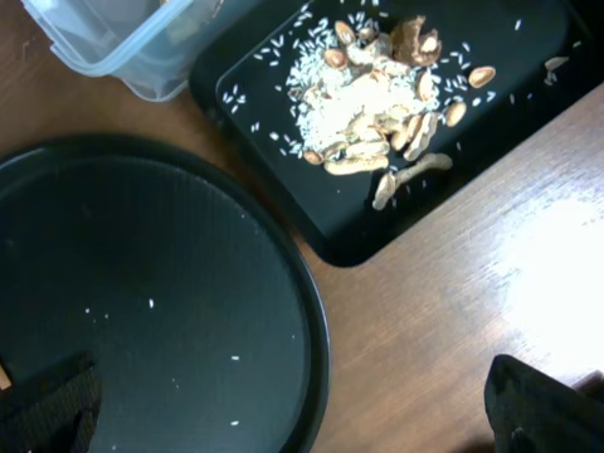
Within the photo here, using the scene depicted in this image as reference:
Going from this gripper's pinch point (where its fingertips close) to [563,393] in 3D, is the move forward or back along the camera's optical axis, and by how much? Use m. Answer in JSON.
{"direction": "back", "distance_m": 0.022}

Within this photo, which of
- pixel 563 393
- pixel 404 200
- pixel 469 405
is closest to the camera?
pixel 563 393

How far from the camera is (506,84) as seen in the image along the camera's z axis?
31.0 centimetres

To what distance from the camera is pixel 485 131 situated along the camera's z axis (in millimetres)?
314

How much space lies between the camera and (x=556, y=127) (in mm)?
316

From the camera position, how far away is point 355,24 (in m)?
0.307

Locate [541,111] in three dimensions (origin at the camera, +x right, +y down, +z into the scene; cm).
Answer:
(17.9, -8.6, 30.8)

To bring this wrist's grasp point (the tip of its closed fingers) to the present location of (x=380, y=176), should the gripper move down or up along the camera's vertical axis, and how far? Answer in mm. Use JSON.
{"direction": "up", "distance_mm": 73}

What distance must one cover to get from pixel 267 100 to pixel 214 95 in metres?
0.042

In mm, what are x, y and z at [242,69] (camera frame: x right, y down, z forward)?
(-47, -122, 315)

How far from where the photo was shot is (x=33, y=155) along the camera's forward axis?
0.324 m

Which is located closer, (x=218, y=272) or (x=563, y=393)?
(x=563, y=393)

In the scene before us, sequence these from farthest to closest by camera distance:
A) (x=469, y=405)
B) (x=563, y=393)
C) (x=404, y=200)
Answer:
(x=469, y=405)
(x=404, y=200)
(x=563, y=393)

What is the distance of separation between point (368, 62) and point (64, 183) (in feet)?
0.860

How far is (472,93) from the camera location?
0.311 metres

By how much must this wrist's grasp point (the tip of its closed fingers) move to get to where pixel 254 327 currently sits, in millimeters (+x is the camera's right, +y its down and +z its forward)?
(-37, 50, 246)

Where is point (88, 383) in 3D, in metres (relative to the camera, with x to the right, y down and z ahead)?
(-0.048, 0.035, 0.089)

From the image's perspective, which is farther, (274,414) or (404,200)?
(274,414)

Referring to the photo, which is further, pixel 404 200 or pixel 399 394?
pixel 399 394

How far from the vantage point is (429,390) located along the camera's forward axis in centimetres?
34.8

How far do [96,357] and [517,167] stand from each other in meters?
0.385

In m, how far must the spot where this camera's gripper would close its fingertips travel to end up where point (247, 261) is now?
0.243

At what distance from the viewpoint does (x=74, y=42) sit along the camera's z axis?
0.757 ft

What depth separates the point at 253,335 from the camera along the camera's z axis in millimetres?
342

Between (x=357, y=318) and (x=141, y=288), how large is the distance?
184 mm

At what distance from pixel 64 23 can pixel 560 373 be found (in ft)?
1.459

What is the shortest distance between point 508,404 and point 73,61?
251mm
